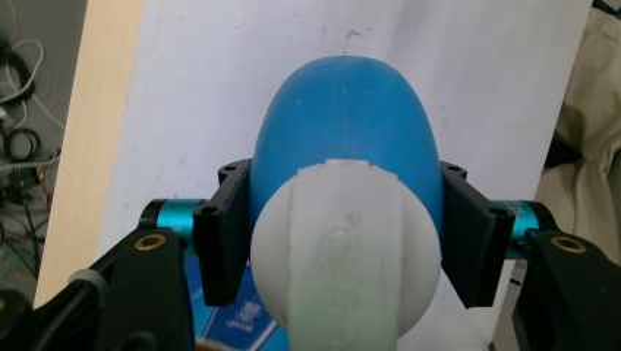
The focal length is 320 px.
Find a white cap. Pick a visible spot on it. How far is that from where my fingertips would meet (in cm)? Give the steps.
Where the fingertips would meet: pixel (339, 193), depth ≈ 11.2 cm
White cap: pixel (346, 252), depth ≈ 5.7 cm
Ahead = object depth - fingertip depth = 5.7 - 11.2 = -5.5 cm
Right of the fingertips ≈ -0.4 cm
Down from the fingertips ≈ 0.7 cm
Distance = √(ahead² + right² + down²) = √((-5.5)² + (-0.4)² + 0.7²) = 5.6 cm
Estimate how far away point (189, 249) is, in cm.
8.1
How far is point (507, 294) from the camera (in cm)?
35.9
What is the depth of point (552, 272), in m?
0.060
